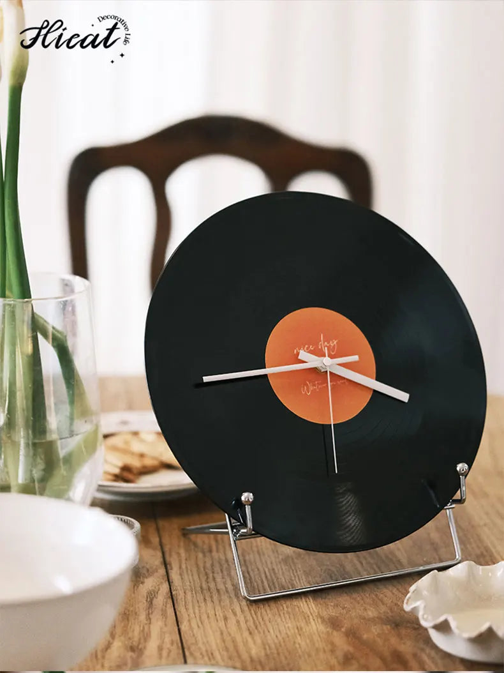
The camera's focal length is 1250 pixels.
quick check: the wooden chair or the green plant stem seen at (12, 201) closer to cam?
green plant stem

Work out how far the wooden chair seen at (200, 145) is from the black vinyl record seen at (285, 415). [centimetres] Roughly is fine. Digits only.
85

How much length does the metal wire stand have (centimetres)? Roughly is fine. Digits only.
22

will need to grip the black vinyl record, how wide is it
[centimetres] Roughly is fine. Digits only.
31

